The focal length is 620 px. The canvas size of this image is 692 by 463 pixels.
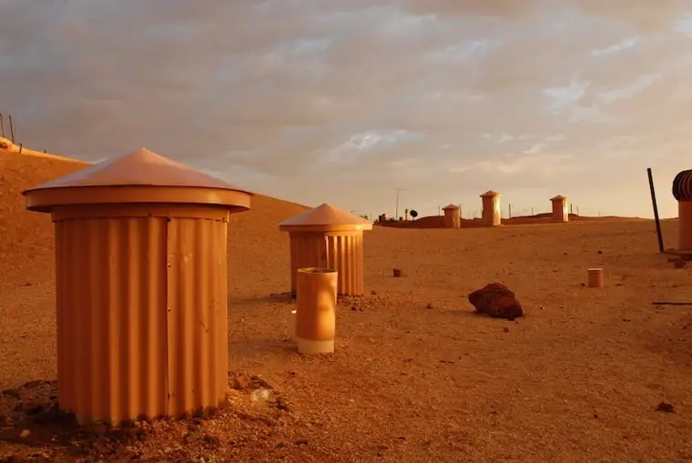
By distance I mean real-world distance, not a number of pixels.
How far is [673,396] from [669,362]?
136 centimetres

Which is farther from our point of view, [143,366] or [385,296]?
[385,296]

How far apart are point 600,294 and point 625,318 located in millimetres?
2957

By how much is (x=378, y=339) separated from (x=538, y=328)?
243 centimetres

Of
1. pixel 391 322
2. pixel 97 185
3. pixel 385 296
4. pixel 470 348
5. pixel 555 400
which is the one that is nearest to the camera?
pixel 97 185

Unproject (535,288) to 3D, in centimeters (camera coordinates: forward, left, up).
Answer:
(1353, -413, -125)

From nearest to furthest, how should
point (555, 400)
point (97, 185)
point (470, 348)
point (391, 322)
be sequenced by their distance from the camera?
point (97, 185), point (555, 400), point (470, 348), point (391, 322)

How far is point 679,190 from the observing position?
18.2m

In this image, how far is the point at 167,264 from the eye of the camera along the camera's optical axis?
13.8 feet

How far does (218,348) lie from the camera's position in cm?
452

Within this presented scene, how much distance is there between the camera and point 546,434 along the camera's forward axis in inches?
177

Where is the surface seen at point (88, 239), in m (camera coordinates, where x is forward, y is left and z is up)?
(4.12, 1.70, -0.05)

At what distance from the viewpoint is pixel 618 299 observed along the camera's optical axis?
11531 mm

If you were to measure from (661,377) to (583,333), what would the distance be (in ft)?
7.78

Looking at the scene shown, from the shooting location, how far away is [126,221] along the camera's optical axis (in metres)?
4.12

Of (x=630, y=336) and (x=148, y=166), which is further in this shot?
(x=630, y=336)

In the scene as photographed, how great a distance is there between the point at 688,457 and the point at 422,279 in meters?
11.8

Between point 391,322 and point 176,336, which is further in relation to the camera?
point 391,322

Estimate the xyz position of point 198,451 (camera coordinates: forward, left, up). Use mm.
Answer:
(3895, 926, -1379)

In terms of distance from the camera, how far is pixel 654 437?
14.5 feet

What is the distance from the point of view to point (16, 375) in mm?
6254

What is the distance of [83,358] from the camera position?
13.6 feet

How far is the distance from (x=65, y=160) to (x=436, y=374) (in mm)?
34388
